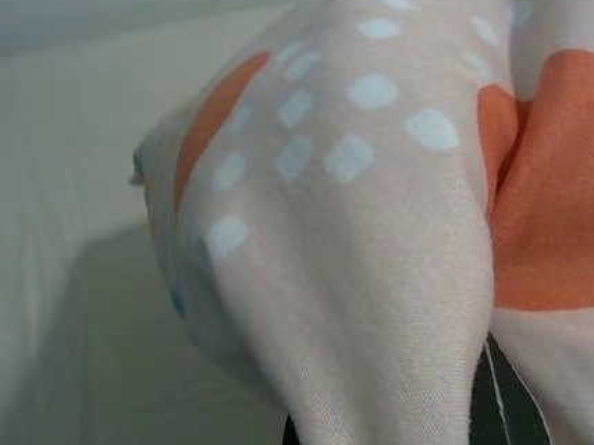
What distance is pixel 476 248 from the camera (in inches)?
2.80

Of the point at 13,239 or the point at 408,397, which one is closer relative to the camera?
the point at 408,397

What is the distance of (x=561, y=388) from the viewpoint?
8.1cm

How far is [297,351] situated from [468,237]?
0.03 m

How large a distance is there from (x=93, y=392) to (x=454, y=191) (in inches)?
14.30

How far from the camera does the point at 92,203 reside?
512 mm

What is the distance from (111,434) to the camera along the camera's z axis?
1.189ft

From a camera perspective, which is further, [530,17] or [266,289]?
[530,17]

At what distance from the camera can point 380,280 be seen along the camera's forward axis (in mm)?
69

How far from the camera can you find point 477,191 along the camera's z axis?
0.269ft

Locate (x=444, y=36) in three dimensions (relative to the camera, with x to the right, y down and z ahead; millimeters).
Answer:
(29, -37, 111)

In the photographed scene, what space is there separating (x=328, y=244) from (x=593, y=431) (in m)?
0.05

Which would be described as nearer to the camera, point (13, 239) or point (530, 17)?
point (530, 17)

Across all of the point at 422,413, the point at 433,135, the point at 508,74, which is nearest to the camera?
the point at 422,413

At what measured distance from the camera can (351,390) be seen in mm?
65

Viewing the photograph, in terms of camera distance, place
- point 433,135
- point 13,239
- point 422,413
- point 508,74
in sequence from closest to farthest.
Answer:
point 422,413, point 433,135, point 508,74, point 13,239

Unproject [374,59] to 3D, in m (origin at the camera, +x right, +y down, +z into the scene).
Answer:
(0.014, -0.029, 0.100)

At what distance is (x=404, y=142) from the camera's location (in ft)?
0.27

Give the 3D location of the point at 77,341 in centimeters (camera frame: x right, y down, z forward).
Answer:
(-15.3, 8.3, 41.4)

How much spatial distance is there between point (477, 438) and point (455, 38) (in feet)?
0.26

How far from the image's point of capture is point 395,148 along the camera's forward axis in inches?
3.21

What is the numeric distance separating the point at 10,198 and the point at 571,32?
513 mm
